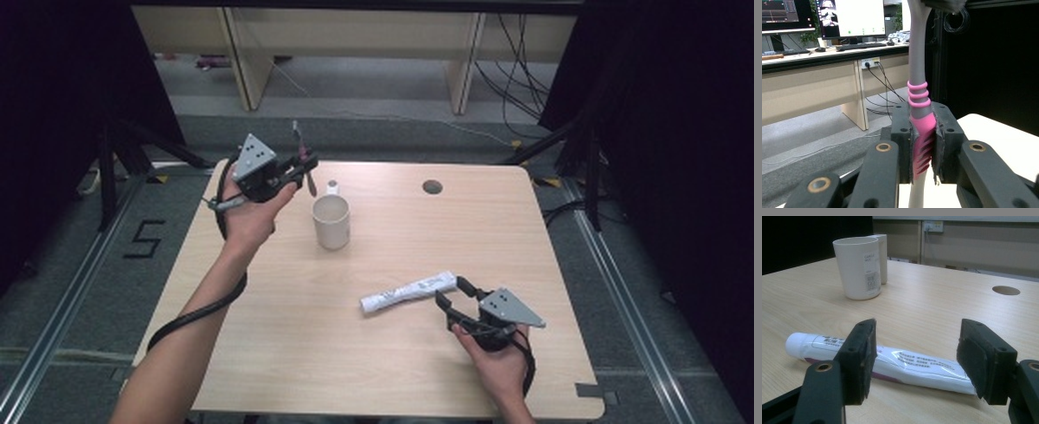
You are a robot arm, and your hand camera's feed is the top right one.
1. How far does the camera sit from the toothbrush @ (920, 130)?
About 87 mm
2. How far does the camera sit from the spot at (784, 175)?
About 1313 mm
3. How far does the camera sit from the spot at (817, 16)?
About 1646 mm
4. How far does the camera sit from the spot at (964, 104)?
About 1393 mm
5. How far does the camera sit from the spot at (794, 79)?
About 1301 mm
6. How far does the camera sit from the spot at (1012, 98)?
About 1080 mm
